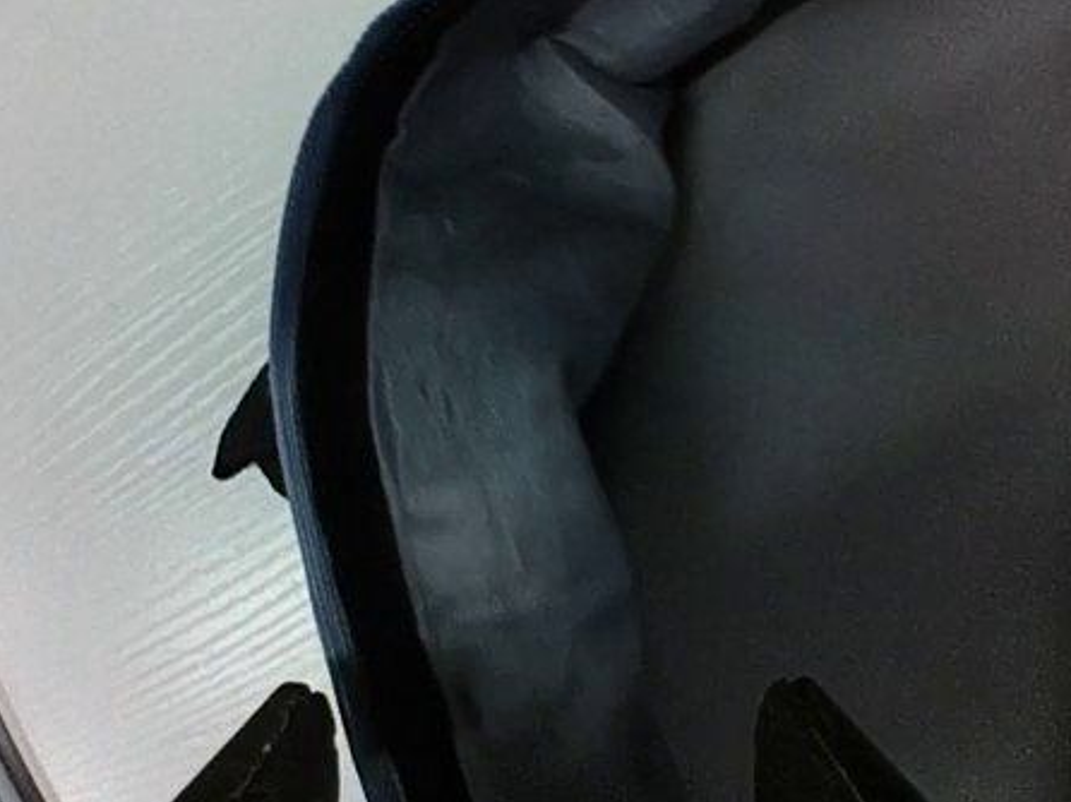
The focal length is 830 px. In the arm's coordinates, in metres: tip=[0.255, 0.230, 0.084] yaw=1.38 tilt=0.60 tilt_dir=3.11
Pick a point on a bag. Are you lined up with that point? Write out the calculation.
Bag: pixel (808, 260)
Where the gripper would land if it went straight down: (606, 583)
Offset right in the picture ≈ 0.045 m
Offset up in the picture ≈ 0.071 m
Picture right, in the arm's axes = (cos(yaw), sin(yaw)) = (cos(1.38), sin(1.38)) = (0.190, 0.982)
Picture up, in the arm's axes = (-sin(yaw), cos(yaw)) = (-0.982, 0.190)
Move = offset right × picture right + offset up × picture up = 0.045 × (0.190, 0.982) + 0.071 × (-0.982, 0.190) = (-0.061, 0.058) m
Target = tip + move = (0.255, 0.230) + (-0.061, 0.058) = (0.194, 0.288) m
Distance to move = √((-0.061)² + 0.058²) = 0.084 m
Lined up (within 0.02 m)? 0.084 ≥ 0.02, so no
